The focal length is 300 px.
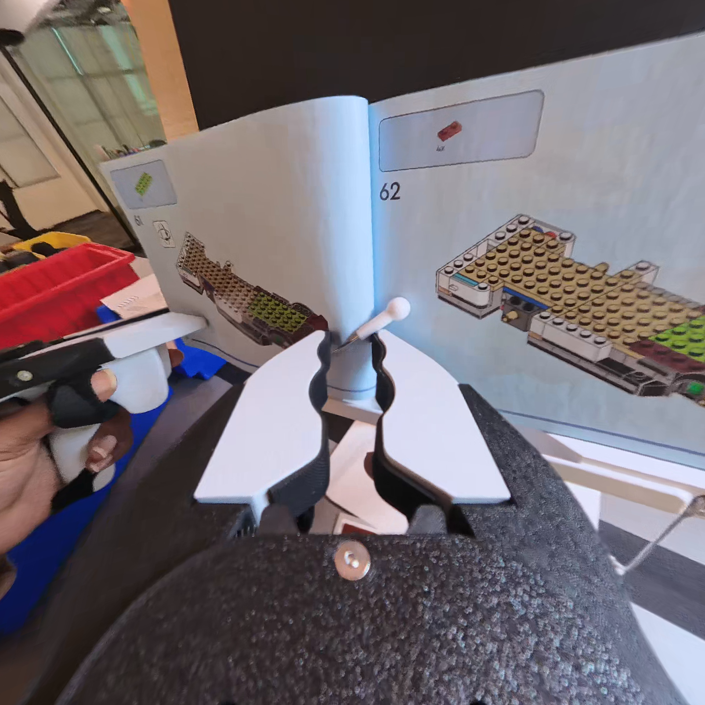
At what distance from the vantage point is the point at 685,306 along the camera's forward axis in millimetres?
90

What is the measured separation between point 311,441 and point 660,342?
11.6 centimetres

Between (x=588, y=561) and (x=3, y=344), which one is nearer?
(x=588, y=561)

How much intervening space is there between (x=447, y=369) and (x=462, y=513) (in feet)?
0.262

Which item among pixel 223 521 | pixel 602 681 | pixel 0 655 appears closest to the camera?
pixel 602 681

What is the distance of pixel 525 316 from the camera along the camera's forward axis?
4.37 inches

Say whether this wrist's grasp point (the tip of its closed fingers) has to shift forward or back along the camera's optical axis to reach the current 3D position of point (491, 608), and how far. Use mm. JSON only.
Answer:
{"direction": "back", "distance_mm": 100}

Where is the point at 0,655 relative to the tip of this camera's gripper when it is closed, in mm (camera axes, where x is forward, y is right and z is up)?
(98, -288, -256)

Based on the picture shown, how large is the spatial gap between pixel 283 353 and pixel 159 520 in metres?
0.062

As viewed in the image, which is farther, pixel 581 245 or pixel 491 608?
pixel 581 245

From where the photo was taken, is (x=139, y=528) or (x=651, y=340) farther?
(x=651, y=340)

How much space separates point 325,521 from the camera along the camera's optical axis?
273 mm

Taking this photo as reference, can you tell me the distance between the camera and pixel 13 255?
2.158ft

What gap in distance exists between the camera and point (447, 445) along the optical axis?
7.4 centimetres

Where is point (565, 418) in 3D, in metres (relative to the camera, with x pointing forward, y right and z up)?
(0.119, 0.086, -0.026)

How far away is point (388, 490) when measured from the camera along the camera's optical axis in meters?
0.074

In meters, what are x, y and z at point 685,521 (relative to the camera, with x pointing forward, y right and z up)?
(0.225, 0.254, -0.128)

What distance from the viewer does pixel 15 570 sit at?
0.743ft

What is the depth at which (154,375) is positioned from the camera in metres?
0.192

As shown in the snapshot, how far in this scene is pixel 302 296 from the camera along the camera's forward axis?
146 mm

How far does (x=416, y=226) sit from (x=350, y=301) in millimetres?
41

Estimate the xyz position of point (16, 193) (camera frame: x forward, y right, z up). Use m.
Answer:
(4.797, -5.452, 2.576)

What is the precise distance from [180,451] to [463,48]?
0.467 ft

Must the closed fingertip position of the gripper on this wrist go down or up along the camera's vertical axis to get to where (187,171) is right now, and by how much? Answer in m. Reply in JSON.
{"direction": "up", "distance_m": 0.082}

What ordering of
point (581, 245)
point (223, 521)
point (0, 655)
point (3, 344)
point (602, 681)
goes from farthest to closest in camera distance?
1. point (3, 344)
2. point (0, 655)
3. point (581, 245)
4. point (223, 521)
5. point (602, 681)

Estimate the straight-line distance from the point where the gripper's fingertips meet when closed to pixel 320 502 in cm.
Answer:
21.2

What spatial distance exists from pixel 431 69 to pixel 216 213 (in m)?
0.112
